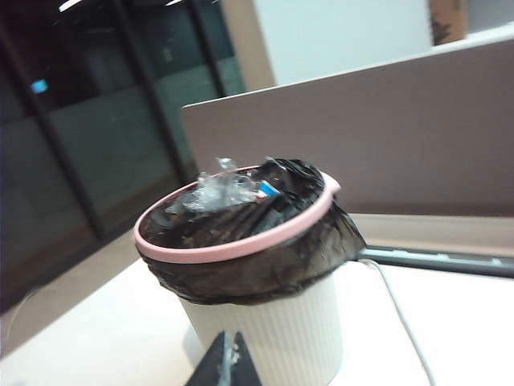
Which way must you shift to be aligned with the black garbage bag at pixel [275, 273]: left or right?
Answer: Right
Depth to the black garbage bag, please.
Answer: About 15 inches
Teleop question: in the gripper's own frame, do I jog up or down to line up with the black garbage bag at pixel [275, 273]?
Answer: Down
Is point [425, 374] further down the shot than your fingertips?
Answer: Yes
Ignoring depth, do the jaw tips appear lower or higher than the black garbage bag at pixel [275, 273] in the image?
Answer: Lower
